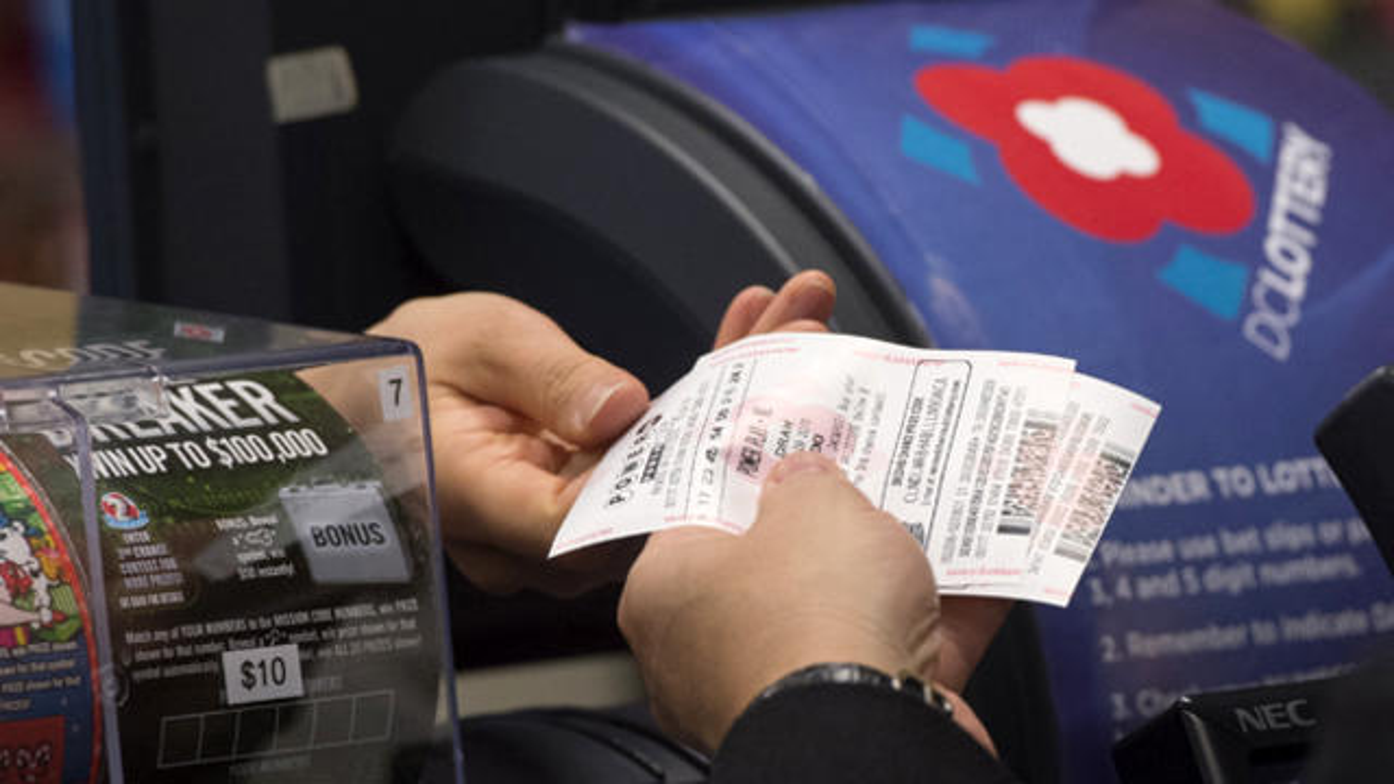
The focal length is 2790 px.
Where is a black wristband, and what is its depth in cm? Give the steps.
Location: (861, 680)
Edge pixels: (765, 689), (952, 704)
Apparent span = sqrt((952 - 765)^2 + (704 - 689)^2) = 188 px
True span ≈ 5.5 cm
Depth = focal length * true span / apparent span = 2790 * 5.5 / 188 = 81.6 cm
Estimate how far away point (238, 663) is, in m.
0.889
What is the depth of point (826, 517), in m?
0.873
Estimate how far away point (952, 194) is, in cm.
112.8
